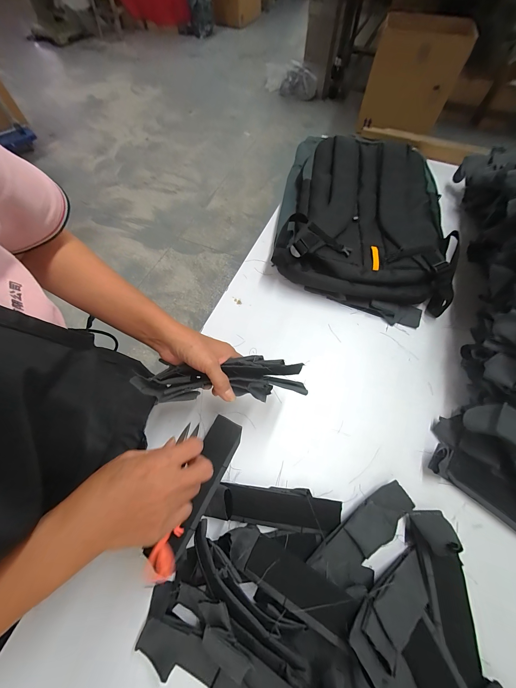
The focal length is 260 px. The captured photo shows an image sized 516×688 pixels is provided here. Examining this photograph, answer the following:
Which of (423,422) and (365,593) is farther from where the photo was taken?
(423,422)

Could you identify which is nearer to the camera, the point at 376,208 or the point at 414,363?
the point at 414,363

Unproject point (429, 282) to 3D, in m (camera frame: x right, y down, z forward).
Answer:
(0.338, -0.121, 0.503)

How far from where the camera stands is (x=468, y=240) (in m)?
0.655

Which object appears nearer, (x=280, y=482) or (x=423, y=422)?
(x=280, y=482)

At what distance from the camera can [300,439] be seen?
16.32 inches

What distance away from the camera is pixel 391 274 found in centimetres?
49.8

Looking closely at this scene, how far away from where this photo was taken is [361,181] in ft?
2.094

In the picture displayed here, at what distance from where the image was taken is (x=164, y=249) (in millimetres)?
1805

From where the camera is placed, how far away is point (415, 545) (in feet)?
1.139

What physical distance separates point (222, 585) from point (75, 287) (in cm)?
36.2

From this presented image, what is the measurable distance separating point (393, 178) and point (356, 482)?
0.684 m

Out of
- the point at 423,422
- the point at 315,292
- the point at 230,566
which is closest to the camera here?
the point at 230,566

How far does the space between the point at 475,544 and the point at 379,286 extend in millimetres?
425

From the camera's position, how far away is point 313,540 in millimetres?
350

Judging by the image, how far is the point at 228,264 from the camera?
169.2 cm

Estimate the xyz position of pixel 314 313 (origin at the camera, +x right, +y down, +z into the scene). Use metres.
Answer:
(0.116, -0.062, 0.524)

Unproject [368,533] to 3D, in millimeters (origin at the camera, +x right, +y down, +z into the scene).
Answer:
(147, 251, 339)

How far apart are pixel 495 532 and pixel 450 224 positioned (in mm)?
715

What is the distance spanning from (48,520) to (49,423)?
0.241 ft

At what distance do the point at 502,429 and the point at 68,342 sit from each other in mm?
497

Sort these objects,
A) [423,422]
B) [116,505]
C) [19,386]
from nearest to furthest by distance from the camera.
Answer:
[19,386] < [116,505] < [423,422]

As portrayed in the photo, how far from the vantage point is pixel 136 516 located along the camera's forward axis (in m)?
0.205
